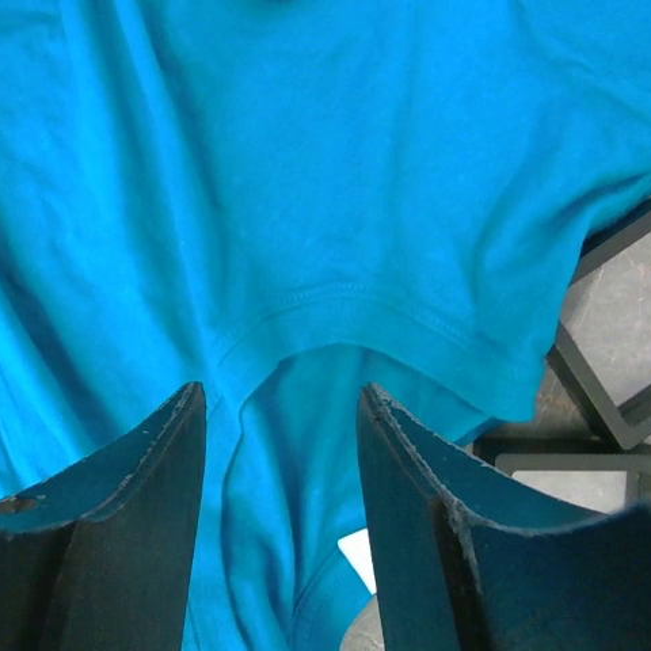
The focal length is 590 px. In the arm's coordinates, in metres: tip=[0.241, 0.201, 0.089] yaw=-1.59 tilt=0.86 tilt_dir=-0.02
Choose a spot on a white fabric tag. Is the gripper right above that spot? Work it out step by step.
White fabric tag: at (353, 554)
Spot straight below the gripper: (284, 365)
Offset right in the picture ≈ 0.026 m
Offset up in the picture ≈ -0.076 m
Picture right, in the arm's axes = (cos(yaw), sin(yaw)) = (cos(-1.59), sin(-1.59)) = (-0.019, -1.000)
Picture up, in the arm's axes = (-sin(yaw), cos(yaw)) = (1.000, -0.019)
Move = offset right × picture right + offset up × picture up = 0.026 × (-0.019, -1.000) + (-0.076) × (1.000, -0.019) = (-0.076, -0.025) m
New position = tip + move = (0.241, 0.201) + (-0.076, -0.025) = (0.165, 0.176) m
Distance to move = √((-0.076)² + (-0.025)²) = 0.080 m
Lined up (within 0.02 m)? 0.080 ≥ 0.02, so no
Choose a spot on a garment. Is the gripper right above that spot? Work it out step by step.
Garment: at (122, 204)
Spot straight below the gripper: (284, 365)
Offset right in the picture ≈ -0.062 m
Offset up in the picture ≈ 0.062 m
Picture right, in the arm's axes = (cos(yaw), sin(yaw)) = (cos(-1.59), sin(-1.59)) = (-0.019, -1.000)
Picture up, in the arm's axes = (-sin(yaw), cos(yaw)) = (1.000, -0.019)
Move = offset right × picture right + offset up × picture up = -0.062 × (-0.019, -1.000) + 0.062 × (1.000, -0.019) = (0.063, 0.061) m
New position = tip + move = (0.241, 0.201) + (0.063, 0.061) = (0.304, 0.262) m
Distance to move = √(0.063² + 0.061²) = 0.088 m
Lined up (within 0.02 m)? 0.088 ≥ 0.02, so no
